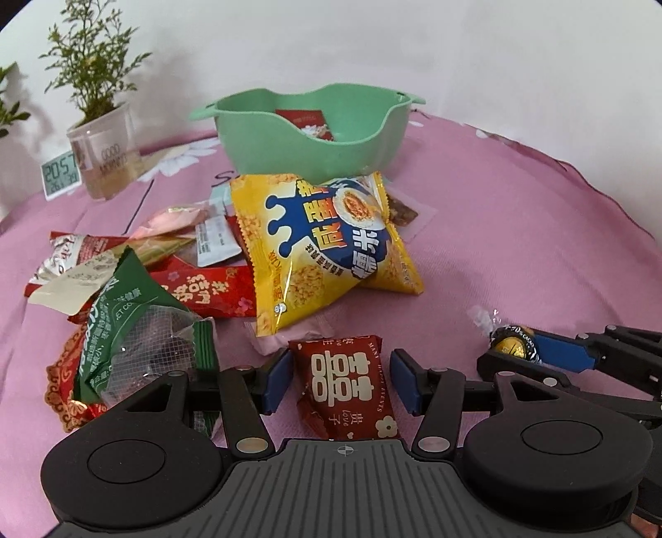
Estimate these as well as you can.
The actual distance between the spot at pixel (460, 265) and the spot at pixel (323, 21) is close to 47.9 cm.
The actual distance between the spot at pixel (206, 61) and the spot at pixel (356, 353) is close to 51.4 cm.
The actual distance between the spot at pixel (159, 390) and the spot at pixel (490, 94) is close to 61.8 cm.
